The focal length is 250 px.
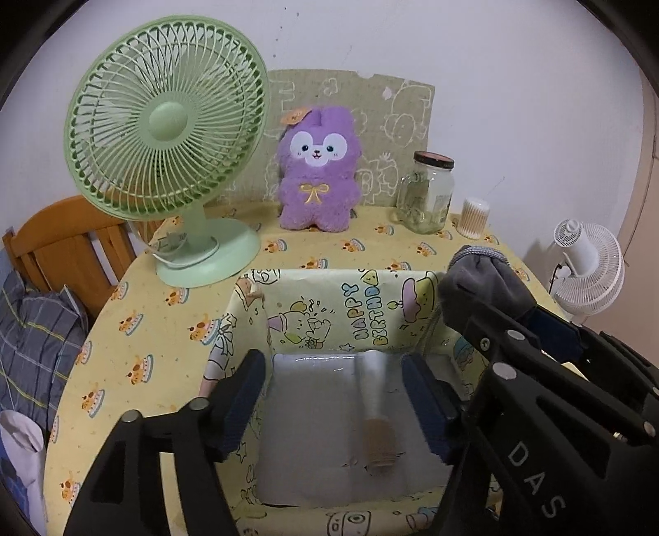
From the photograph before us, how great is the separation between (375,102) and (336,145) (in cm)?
13.7

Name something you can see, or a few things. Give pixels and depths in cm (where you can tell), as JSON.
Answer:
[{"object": "wooden chair", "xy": [62, 243]}, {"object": "purple plush bunny", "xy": [317, 169], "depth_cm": 35.8}, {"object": "glass jar", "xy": [426, 194]}, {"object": "box", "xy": [330, 305], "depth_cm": 18.0}, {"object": "green desk fan", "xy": [165, 136], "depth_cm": 15.0}, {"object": "cotton-swab tub", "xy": [474, 217], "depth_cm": 41.0}]

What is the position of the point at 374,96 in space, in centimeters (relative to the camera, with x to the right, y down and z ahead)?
(7.6, -35.0, 36.3)

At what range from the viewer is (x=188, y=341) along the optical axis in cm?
23.4

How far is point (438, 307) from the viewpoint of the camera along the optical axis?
0.186m

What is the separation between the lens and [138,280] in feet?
0.990

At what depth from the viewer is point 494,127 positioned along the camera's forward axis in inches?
15.36

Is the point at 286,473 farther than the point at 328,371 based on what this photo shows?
No

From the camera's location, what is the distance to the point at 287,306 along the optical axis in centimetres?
18.0

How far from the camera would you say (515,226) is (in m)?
0.560

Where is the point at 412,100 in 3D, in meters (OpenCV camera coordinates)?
(0.152, -0.355, 0.367)

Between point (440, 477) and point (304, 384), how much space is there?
136mm

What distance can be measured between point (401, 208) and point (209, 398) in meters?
0.437

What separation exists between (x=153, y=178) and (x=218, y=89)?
0.329ft

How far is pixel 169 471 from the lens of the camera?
0.131m

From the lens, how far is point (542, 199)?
0.503m

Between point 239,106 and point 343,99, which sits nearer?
point 239,106

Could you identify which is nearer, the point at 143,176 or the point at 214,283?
the point at 143,176
